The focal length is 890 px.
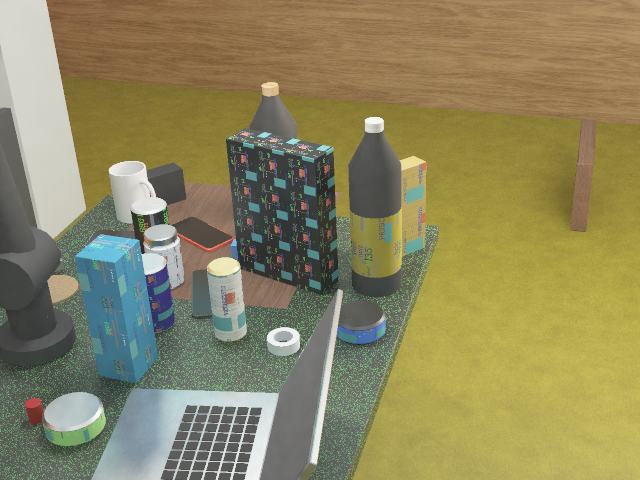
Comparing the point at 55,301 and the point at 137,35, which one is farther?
the point at 137,35

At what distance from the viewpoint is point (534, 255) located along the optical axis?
2.900m

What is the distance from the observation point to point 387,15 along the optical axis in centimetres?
396.2

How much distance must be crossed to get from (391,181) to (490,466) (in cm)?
92.1

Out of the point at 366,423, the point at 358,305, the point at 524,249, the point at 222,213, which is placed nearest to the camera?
the point at 366,423

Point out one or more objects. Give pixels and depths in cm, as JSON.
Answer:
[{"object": "bottle", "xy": [375, 214], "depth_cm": 147.6}]

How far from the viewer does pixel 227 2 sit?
4.197 m

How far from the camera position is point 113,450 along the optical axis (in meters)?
1.225

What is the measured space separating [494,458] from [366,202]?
91.4 cm

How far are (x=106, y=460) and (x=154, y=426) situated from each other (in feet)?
0.281

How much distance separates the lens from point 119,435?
4.106 ft

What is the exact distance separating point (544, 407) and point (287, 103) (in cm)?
236.3

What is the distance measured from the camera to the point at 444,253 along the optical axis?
9.635 feet

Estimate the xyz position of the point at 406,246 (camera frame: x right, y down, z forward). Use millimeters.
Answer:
(162, 12, 1667)

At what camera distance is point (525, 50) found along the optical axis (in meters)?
3.827

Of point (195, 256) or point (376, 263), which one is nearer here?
point (376, 263)

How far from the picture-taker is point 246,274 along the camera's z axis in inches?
64.59

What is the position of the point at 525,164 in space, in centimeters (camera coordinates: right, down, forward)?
(80.9, -29.7, 351.4)
